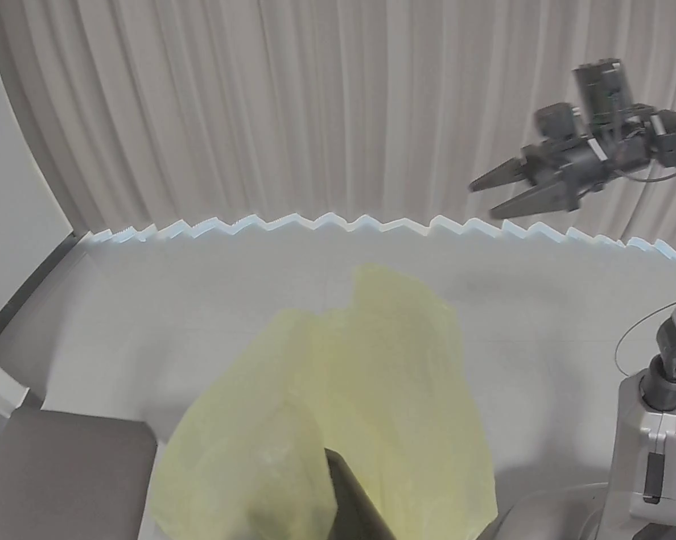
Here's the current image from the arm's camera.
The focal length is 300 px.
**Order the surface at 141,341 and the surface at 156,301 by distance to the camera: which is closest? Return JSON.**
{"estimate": "surface at 141,341"}

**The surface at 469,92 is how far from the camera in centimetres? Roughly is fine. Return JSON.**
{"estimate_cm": 107}

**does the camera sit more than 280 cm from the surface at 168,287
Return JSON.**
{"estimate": false}

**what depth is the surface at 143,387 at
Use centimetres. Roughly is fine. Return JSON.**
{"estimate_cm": 82}

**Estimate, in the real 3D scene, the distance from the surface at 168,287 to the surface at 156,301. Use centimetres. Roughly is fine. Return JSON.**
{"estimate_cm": 9}

